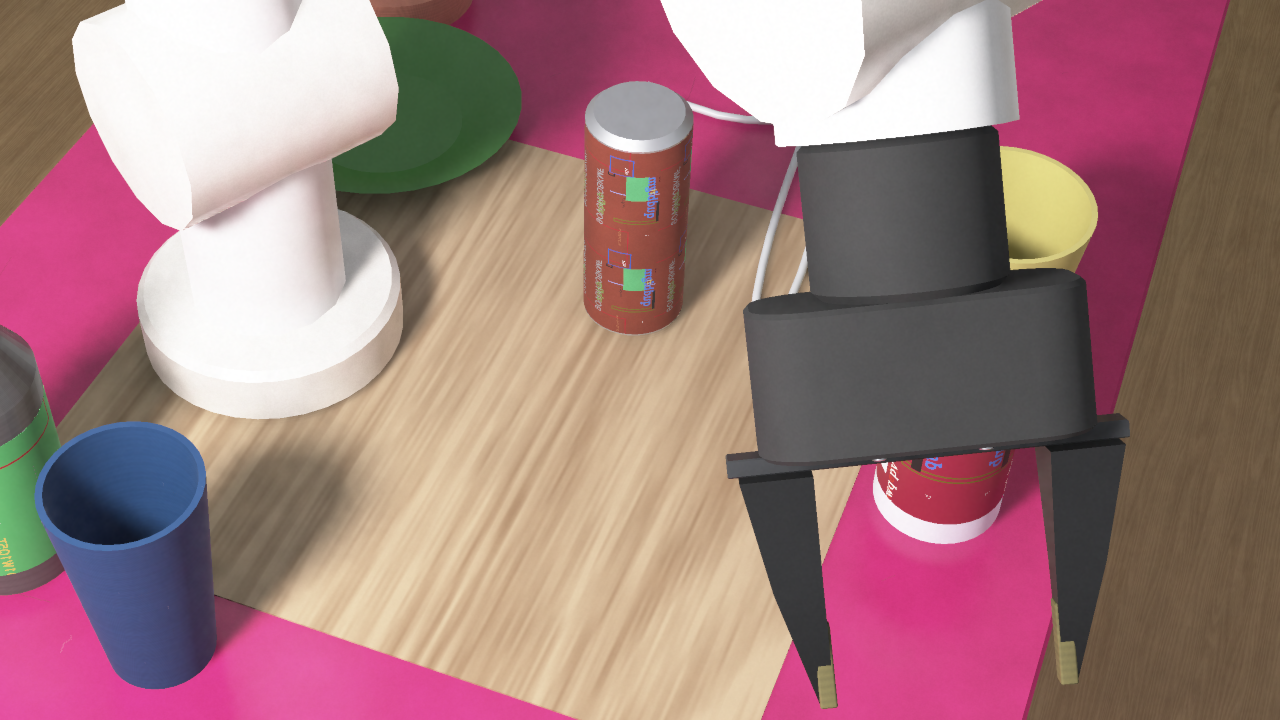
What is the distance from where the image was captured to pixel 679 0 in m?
0.62

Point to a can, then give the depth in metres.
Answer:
(636,206), 0.951 metres

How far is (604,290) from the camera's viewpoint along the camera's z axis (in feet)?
3.28

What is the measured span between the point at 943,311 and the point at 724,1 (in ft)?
0.39

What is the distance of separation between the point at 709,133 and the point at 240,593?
40.8cm

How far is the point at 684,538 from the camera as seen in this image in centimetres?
93.0

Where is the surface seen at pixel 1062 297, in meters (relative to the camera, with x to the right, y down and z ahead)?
(0.132, -0.019, 0.604)

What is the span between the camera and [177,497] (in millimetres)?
843

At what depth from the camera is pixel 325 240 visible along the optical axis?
0.95m

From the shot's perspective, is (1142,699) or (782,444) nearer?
(782,444)

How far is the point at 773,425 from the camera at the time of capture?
0.62m

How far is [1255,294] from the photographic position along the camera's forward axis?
2.24 metres

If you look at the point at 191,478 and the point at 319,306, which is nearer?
the point at 191,478

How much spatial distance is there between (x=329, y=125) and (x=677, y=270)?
0.21 m

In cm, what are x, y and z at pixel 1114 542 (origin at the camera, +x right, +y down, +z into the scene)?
(48.6, 18.7, 198.5)

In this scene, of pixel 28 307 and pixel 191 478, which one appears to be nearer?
pixel 191 478

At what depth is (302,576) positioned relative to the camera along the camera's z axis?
0.91 m

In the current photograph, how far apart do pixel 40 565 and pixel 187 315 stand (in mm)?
151
